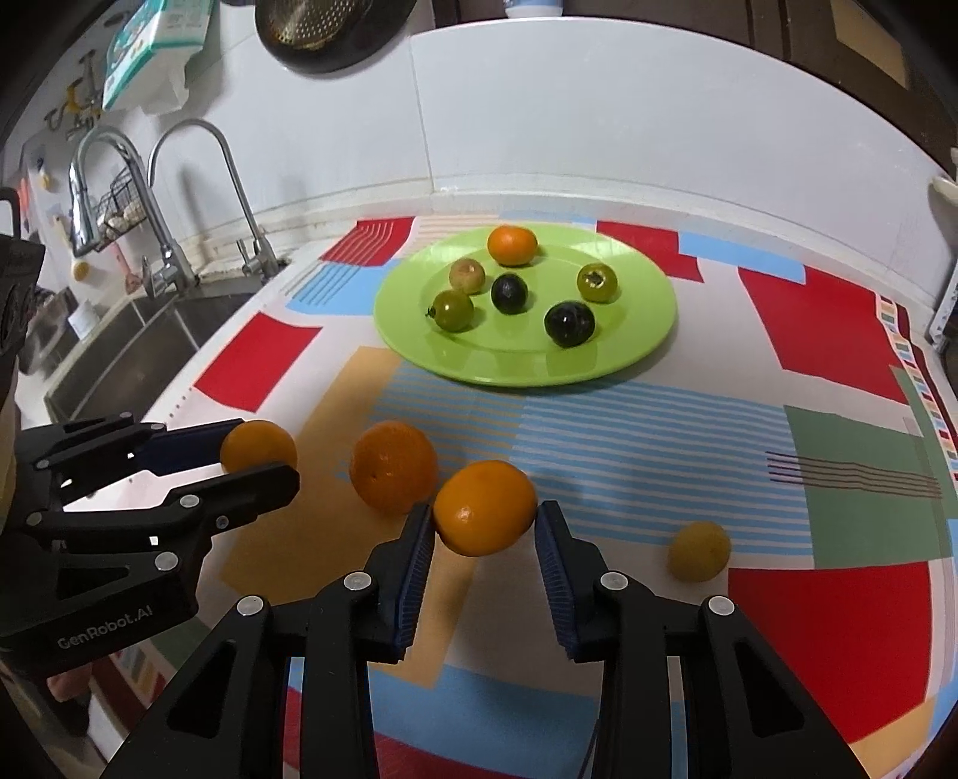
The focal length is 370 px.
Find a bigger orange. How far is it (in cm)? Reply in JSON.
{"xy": [393, 466], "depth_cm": 14.4}
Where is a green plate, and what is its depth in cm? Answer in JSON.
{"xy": [635, 348], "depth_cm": 19.6}
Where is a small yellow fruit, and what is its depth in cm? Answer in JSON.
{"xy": [699, 550], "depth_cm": 11.7}
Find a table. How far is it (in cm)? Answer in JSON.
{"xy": [659, 432], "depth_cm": 17.8}
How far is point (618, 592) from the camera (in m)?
0.070
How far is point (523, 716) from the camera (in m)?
0.101
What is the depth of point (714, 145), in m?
0.236
